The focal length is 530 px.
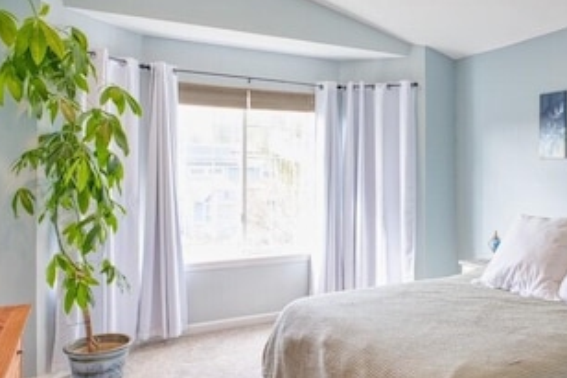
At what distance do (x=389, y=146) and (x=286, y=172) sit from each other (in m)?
0.95

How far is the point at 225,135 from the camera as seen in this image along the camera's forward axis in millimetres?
4571

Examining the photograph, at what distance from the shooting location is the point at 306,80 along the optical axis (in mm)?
4681

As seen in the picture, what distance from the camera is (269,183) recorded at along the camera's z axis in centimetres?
475

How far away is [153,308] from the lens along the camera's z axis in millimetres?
4226

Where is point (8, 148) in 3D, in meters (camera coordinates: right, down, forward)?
(-1.52, -0.24, 3.45)

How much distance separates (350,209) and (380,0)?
5.82 ft

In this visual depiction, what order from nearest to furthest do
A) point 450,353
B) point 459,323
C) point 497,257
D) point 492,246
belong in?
point 450,353
point 459,323
point 497,257
point 492,246

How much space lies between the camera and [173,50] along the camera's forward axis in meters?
4.35

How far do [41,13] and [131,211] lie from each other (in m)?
1.51

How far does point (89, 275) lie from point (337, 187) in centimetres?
206

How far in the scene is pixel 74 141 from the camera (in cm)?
321

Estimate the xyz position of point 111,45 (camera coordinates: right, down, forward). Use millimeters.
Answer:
(-1158, -1022, 4037)

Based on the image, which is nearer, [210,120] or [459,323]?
[459,323]

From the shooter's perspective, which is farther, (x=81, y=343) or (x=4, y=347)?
(x=81, y=343)

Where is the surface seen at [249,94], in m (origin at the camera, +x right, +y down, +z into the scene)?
(-0.24, -0.79, 4.54)

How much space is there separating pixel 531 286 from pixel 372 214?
1937mm

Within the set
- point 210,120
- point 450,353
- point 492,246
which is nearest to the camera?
point 450,353

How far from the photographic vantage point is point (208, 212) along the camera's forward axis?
458 cm

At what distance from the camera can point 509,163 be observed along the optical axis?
3819 millimetres

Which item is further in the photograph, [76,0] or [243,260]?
[243,260]

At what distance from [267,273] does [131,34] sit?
2.16 meters

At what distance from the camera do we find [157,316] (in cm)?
424
